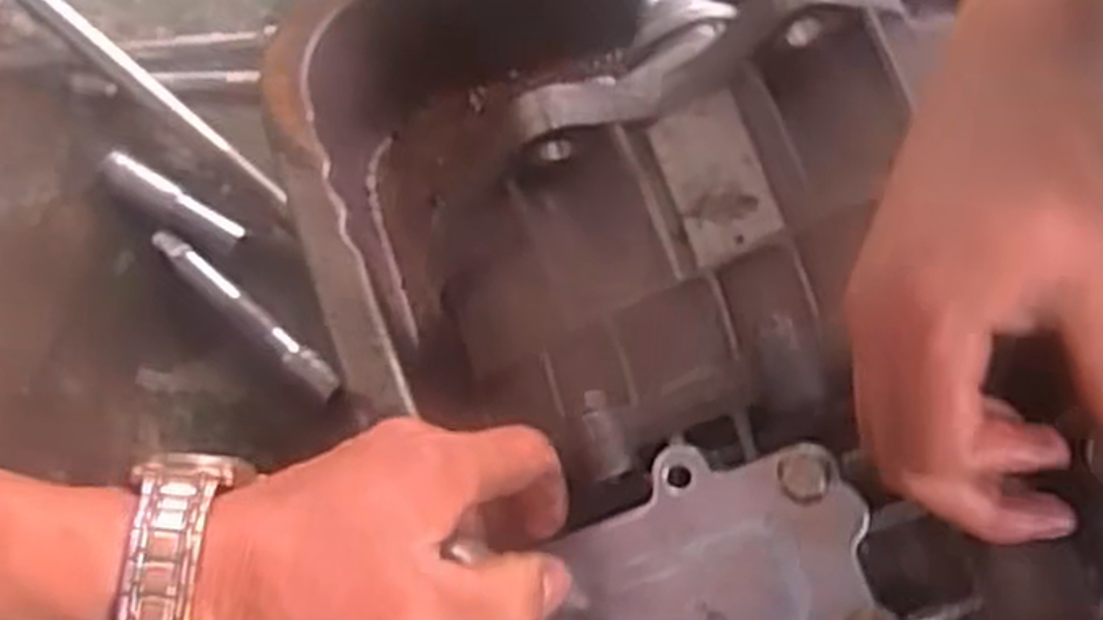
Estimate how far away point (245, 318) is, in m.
0.566
